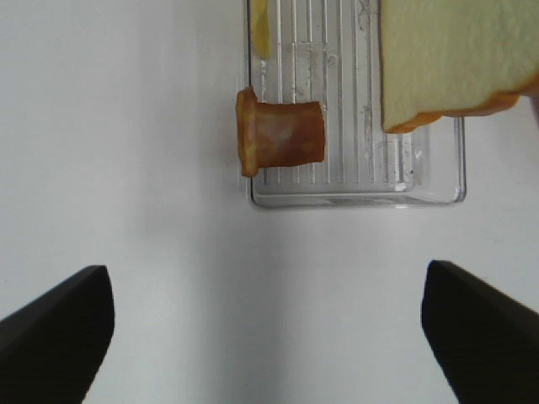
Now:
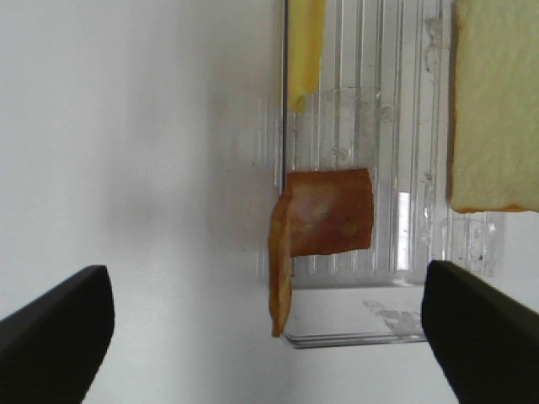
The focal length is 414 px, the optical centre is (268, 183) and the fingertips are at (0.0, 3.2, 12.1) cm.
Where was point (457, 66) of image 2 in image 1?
[382, 24]
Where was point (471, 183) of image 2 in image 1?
[394, 107]
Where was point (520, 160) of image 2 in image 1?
[422, 79]
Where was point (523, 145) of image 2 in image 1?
[422, 68]
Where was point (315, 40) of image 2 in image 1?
out of view
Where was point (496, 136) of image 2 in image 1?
[407, 67]
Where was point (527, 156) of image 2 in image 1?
[425, 75]
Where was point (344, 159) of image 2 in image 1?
[301, 95]
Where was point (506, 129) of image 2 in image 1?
[412, 60]
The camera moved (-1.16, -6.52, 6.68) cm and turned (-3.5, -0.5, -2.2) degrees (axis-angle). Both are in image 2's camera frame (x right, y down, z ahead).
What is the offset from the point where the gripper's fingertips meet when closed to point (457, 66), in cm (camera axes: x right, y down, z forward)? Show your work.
Same point in image 1: (382, 24)
Lens distortion: small
Corrected for the turn = (382, 24) rotated by (3.5, 0.5, 2.2) degrees = (396, -1)
Parallax in y = -1 − 66 = -67 px
Pixels from centre = -1 − 183 = -184 px
Depth = (focal length × move down − pixels from centre × move ahead) ÷ parallax = (414 × (-6.52) − (-184) × 6.68) ÷ (-67) = (-2699.28 − (-1229.12)) ÷ (-67) = -1470.16 ÷ (-67) = 21.9 cm
Right of the camera = (x − centre x) × depth ÷ focal length = (457 − 268) × 21.9 ÷ 414 = 10.0 cm
Down from the camera = (y − centre y) × depth ÷ focal length = (66 − 183) × 21.9 ÷ 414 = -6.2 cm
From the fingertips = (right, down, depth) − fingertips = (10.0, -6.2, 21.9) − (0.0, 3.2, 12.1) = (10.0, -9.4, 9.8) cm
Between the fingers? no
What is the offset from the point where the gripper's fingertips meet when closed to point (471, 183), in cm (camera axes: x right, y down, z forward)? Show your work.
Same point in image 1: (394, 107)
Lens distortion: small
Corrected for the turn = (394, 107) rotated by (3.5, 0.5, 2.2) degrees = (403, 85)
Parallax in y = 85 − 183 = -98 px
Pixels from centre = 85 − 183 = -98 px
Depth = (focal length × move down − pixels from centre × move ahead) ÷ parallax = (414 × (-6.52) − (-98) × 6.68) ÷ (-98) = (-2699.28 − (-654.64)) ÷ (-98) = -2044.64 ÷ (-98) = 20.9 cm
Right of the camera = (x − centre x) × depth ÷ focal length = (471 − 268) × 20.9 ÷ 414 = 10.2 cm
Down from the camera = (y − centre y) × depth ÷ focal length = (183 − 183) × 20.9 ÷ 414 = 0.0 cm
From the fingertips = (right, down, depth) − fingertips = (10.2, 0.0, 20.9) − (0.0, 3.2, 12.1) = (10.2, -3.2, 8.8) cm
Between the fingers? no
